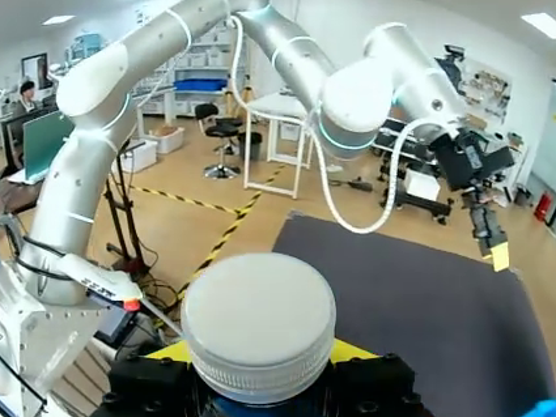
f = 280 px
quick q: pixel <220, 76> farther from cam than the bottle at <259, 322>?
yes
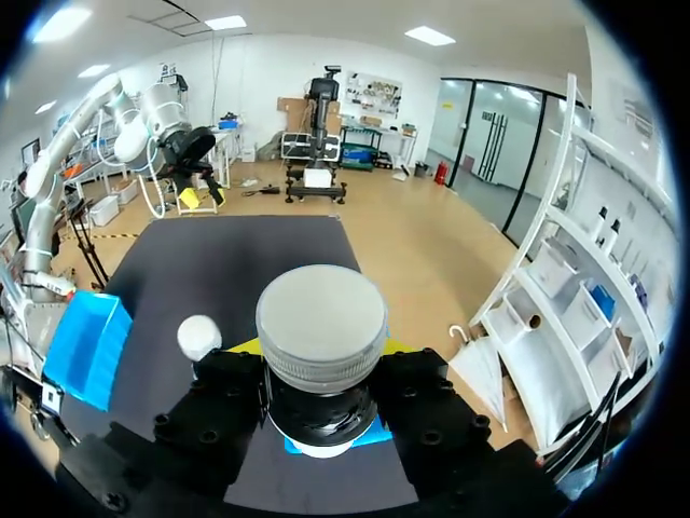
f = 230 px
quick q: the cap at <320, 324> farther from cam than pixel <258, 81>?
no
